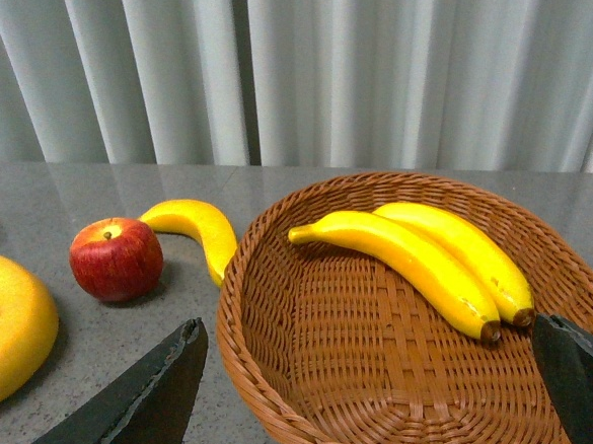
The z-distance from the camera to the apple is 32.3cm.
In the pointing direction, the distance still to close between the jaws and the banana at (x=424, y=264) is 19.7cm.
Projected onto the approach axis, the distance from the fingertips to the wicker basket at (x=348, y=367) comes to 11.9cm.
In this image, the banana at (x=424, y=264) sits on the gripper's right.
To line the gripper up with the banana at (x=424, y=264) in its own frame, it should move 7.2cm to the right and 11.4cm down.
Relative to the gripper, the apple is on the left.
